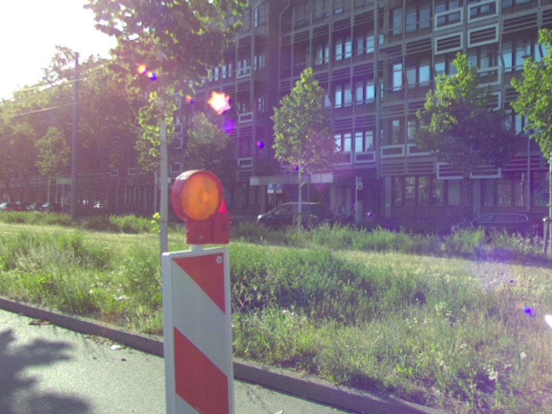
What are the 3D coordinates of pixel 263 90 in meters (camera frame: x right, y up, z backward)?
(-0.98, 10.29, -55.74)

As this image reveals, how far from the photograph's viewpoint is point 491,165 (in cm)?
3627

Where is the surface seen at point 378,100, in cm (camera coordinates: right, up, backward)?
(746, 741, -4339)

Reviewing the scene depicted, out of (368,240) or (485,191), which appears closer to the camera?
(368,240)

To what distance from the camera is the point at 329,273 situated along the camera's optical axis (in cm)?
891

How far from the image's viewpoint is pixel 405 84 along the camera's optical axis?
4299 cm

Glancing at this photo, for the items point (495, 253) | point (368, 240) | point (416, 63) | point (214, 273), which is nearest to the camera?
point (214, 273)

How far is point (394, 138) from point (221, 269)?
37136 millimetres

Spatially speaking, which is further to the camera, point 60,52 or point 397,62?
point 60,52

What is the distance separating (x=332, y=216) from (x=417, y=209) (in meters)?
16.5

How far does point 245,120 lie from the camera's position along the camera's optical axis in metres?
56.0

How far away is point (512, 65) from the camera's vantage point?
35.4 m

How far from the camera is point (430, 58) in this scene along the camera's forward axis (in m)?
41.1

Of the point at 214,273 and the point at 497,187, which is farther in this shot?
the point at 497,187

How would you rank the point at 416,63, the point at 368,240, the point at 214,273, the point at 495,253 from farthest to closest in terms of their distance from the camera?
the point at 416,63 > the point at 368,240 > the point at 495,253 > the point at 214,273

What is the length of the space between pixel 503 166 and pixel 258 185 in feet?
80.5

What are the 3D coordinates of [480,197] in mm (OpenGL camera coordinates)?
(13085, 581, -38120)

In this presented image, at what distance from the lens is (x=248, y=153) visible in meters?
57.9

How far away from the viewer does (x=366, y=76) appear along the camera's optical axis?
1935 inches

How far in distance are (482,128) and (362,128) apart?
20.3 m

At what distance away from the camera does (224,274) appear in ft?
28.7

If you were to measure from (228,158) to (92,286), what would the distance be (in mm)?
40054

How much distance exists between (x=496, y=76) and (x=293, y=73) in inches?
913
